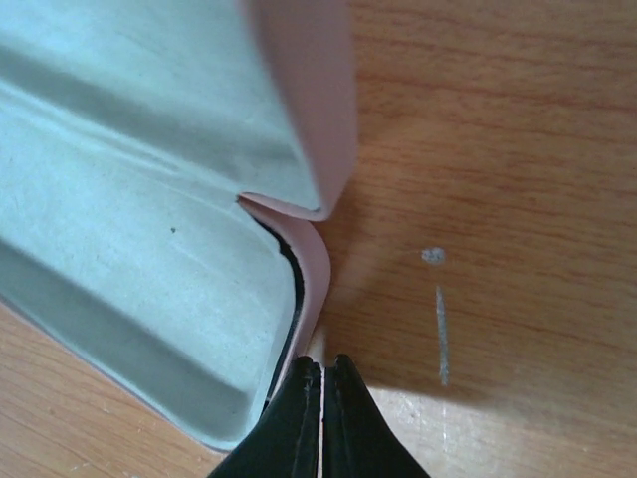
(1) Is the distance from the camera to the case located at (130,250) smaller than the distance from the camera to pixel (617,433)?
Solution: No.
